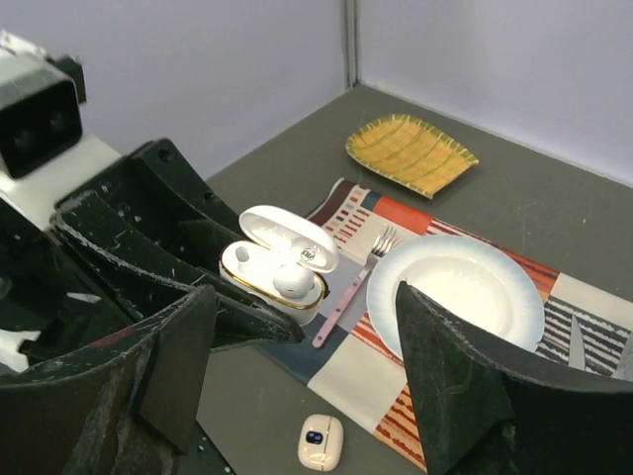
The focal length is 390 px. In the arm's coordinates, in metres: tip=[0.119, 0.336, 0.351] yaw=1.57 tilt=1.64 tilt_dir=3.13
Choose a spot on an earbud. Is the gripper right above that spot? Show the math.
Earbud: pixel (293, 281)
Where the gripper would land: below the picture
Error right in the picture ≈ -0.008 m
Error up in the picture ≈ 0.019 m
Picture right, in the arm's axes = (cos(yaw), sin(yaw)) = (cos(1.57), sin(1.57)) = (0.001, 1.000)
Picture up, in the arm's axes = (-sin(yaw), cos(yaw)) = (-1.000, 0.001)
Move = error right × picture right + error up × picture up = -0.008 × (0.001, 1.000) + 0.019 × (-1.000, 0.001) = (-0.019, -0.008) m
Target = tip + move = (0.119, 0.336) + (-0.019, -0.008) = (0.100, 0.328) m
Distance to move = √((-0.019)² + (-0.008)²) = 0.021 m
Lined up (within 0.02 m)? 0.021 ≥ 0.02, so no
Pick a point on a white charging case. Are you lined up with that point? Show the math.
White charging case: pixel (282, 237)
Where the gripper would land: below the picture
Error right in the picture ≈ -0.014 m
Error up in the picture ≈ 0.045 m
Picture right, in the arm's axes = (cos(yaw), sin(yaw)) = (cos(1.57), sin(1.57)) = (0.001, 1.000)
Picture up, in the arm's axes = (-sin(yaw), cos(yaw)) = (-1.000, 0.001)
Move = error right × picture right + error up × picture up = -0.014 × (0.001, 1.000) + 0.045 × (-1.000, 0.001) = (-0.045, -0.014) m
Target = tip + move = (0.119, 0.336) + (-0.045, -0.014) = (0.074, 0.322) m
Distance to move = √((-0.045)² + (-0.014)²) = 0.047 m
Lined up (within 0.02 m)? 0.047 ≥ 0.02, so no
